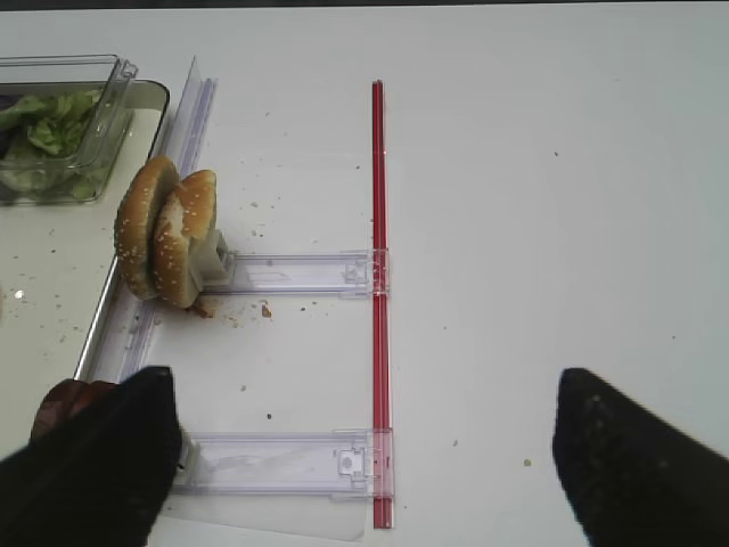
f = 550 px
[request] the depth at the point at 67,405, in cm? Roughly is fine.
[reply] 28cm
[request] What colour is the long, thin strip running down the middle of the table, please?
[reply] Dark red
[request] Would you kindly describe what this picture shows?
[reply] A gripper's view of a white work surface with food items and clear plastic dividers on the left, while the right side is mostly empty apart from a few crumbs.
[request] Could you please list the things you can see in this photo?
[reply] I can see sesame-topped buns, a clear container of leafy greens, a tray, clear plastic strips, a red strip, a rounded dark brown item and dark gripper fingers on a white table.
